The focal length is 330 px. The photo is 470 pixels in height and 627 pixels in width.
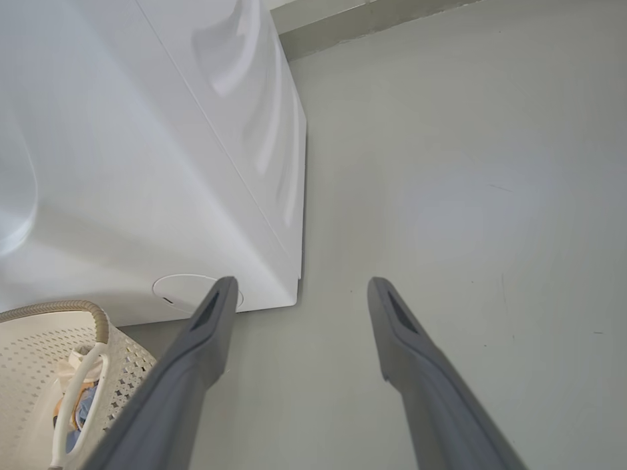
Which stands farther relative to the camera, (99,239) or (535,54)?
(535,54)

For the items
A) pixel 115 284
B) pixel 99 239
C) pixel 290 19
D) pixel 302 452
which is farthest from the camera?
pixel 290 19

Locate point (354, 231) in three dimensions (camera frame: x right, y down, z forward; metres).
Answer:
(0.057, -0.005, 0.461)

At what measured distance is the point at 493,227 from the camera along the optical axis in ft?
1.31

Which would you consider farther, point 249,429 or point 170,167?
point 249,429

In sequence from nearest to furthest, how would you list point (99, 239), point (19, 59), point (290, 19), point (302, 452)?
point (19, 59)
point (99, 239)
point (302, 452)
point (290, 19)

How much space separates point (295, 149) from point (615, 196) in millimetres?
400

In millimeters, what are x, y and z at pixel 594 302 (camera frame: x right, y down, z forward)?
(268, 64, 321)

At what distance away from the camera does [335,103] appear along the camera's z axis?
66.3cm

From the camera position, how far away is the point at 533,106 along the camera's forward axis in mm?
493

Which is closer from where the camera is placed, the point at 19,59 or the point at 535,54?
the point at 19,59

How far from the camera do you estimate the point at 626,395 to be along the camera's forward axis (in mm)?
273

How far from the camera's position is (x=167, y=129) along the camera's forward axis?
203 mm

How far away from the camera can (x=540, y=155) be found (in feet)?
1.44

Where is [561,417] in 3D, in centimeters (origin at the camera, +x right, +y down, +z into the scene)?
(20.7, 15.3, 27.9)

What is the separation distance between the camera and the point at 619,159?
0.40 metres

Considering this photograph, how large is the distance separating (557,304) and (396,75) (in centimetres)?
50.7

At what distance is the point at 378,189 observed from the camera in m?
0.49

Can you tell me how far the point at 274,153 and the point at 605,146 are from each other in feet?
1.35

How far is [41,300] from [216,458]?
0.30 metres

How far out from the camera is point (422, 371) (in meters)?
0.07

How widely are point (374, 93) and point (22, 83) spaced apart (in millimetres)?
580

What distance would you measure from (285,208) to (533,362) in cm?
29.7
